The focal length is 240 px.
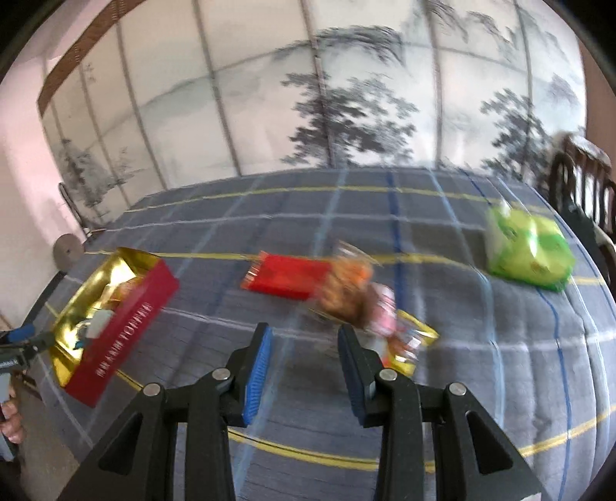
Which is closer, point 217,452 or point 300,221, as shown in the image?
point 217,452

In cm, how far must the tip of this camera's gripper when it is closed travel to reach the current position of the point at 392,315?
9.8

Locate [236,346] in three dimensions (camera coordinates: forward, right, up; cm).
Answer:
(22.3, -6.7, -8.0)

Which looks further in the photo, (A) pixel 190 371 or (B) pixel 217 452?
(A) pixel 190 371

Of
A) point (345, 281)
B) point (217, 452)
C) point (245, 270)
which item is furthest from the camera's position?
point (245, 270)

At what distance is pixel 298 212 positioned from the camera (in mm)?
401

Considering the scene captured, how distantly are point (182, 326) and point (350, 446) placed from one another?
222 millimetres

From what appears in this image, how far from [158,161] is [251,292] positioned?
1300 millimetres

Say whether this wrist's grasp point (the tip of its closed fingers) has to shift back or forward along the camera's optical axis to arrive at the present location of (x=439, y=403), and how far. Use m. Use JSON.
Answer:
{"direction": "back", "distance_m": 0.070}

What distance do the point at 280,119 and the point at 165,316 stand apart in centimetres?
94.2

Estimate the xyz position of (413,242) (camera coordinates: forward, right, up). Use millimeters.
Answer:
(295, 149, 32)

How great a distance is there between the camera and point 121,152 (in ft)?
3.467

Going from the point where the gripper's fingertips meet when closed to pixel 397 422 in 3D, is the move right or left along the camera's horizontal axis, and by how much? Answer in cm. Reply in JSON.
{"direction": "right", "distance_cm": 2.4}

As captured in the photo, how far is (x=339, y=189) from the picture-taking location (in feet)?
1.479

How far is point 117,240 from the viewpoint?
1.630 feet

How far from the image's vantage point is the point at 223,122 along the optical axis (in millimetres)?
942

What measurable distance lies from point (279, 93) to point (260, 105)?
4.17 inches

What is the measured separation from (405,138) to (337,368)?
1007mm

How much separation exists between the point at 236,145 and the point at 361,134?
23.62 inches

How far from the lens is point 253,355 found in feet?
0.272

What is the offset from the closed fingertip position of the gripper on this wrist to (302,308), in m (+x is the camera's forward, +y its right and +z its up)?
(0.118, -0.002, -0.007)

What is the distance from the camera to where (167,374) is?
0.202 metres

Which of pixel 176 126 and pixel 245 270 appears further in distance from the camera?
pixel 176 126

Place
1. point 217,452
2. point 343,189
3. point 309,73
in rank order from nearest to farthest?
point 217,452 → point 343,189 → point 309,73

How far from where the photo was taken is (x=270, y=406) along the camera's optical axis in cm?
17.3

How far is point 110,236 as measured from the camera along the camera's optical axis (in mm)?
536

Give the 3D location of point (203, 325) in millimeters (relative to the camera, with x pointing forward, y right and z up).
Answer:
(248, -114, -68)
